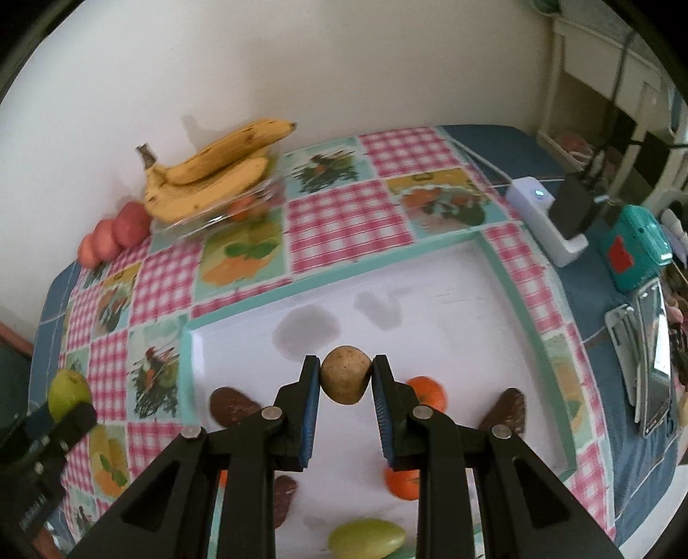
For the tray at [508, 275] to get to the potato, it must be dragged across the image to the left.
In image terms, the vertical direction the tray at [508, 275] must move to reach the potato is down.
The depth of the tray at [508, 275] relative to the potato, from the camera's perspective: farther.
